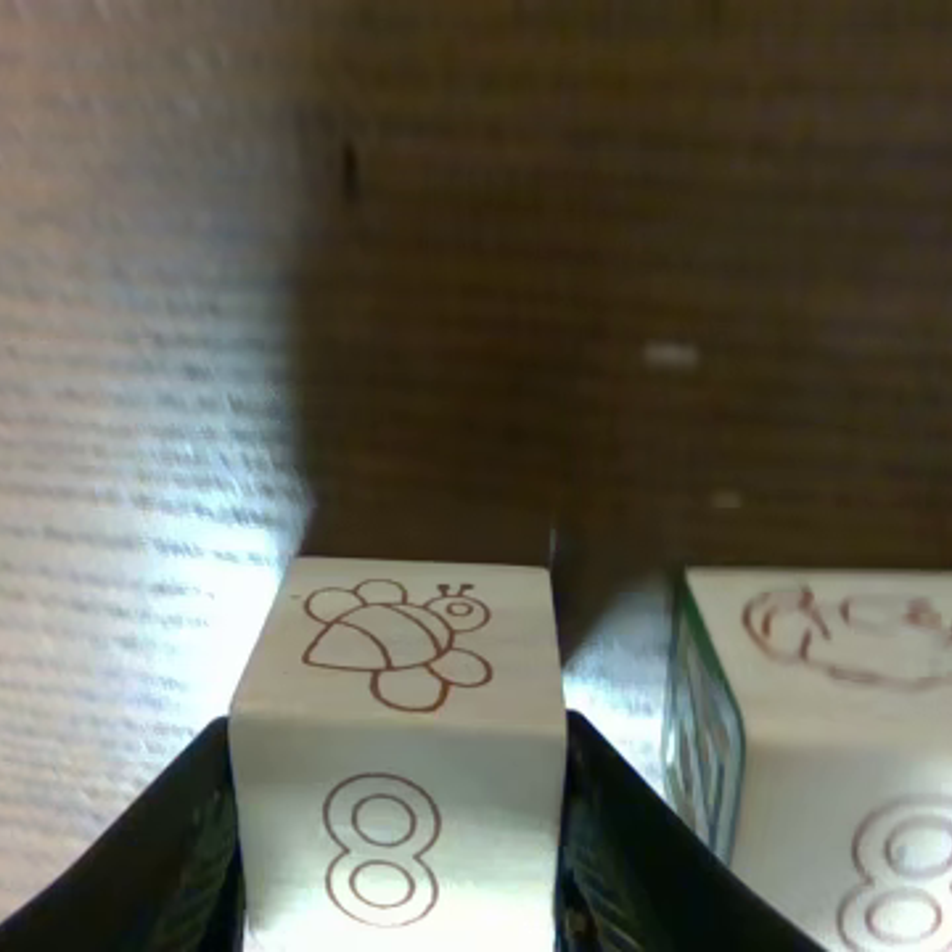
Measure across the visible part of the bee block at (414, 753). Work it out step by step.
True size ≈ 3.0 cm
Edge pixels: (231, 753), (564, 753)
Size in the image = 564 - 231 = 333 px
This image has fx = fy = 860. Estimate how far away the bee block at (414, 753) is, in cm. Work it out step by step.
Distance = focal length · true size / size in the image = 860 · 3.0 / 333 = 7.7 cm
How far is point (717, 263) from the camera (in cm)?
8.5
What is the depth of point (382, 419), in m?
0.095
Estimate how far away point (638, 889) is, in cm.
6.2
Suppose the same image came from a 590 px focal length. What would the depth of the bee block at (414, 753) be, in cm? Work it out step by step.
Distance = focal length · true size / size in the image = 590 · 3.0 / 333 = 5.3 cm
